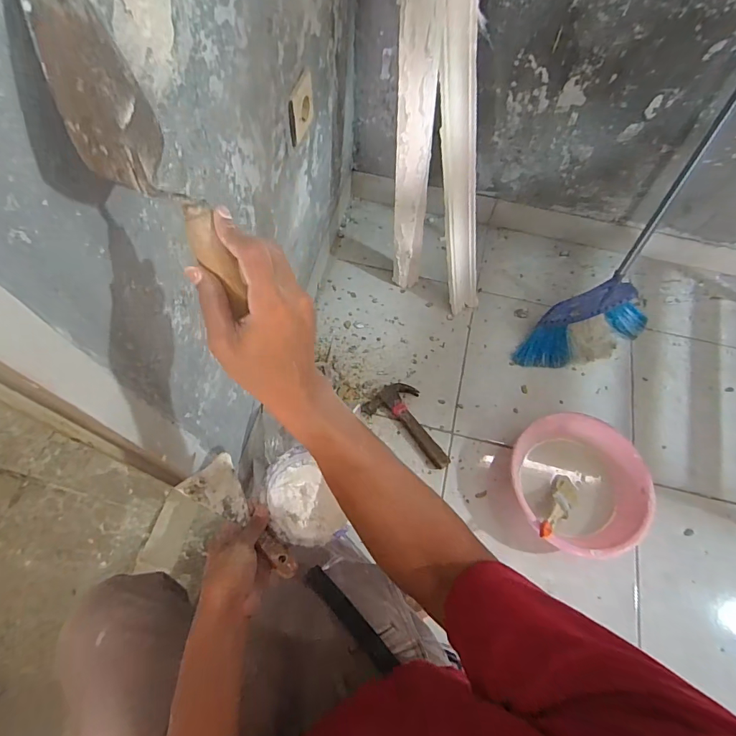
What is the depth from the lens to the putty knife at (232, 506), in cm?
53.4
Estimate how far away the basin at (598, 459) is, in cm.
87.3
